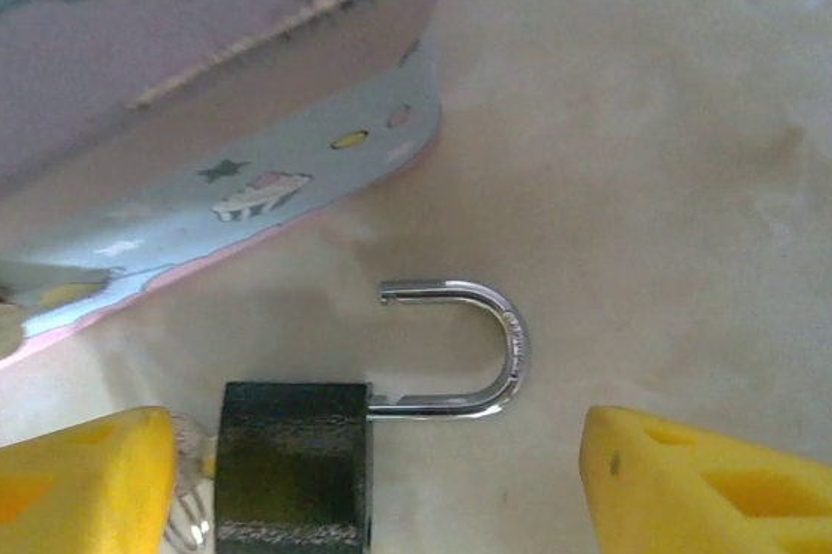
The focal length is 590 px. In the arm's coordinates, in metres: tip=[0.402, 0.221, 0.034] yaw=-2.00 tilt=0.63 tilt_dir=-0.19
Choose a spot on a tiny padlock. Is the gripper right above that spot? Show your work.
Tiny padlock: pixel (293, 477)
Spot straight below the gripper: (398, 411)
Error right in the image ≈ -0.017 m
Error up in the image ≈ -0.009 m
Image right, in the arm's axes = (cos(yaw), sin(yaw)) = (cos(-2.00), sin(-2.00)) = (-0.416, -0.909)
Image up, in the arm's axes = (-sin(yaw), cos(yaw)) = (0.909, -0.416)
Move = error right · image right + error up · image up = -0.017 · (-0.416, -0.909) + (-0.009) · (0.909, -0.416) = (-0.001, 0.019) m
Target = tip + move = (0.402, 0.221) + (-0.001, 0.019) = (0.401, 0.240) m
Length of the move = √((-0.001)² + 0.019²) = 0.019 m
Lined up (within 0.02 m)? 0.019 < 0.02, so yes
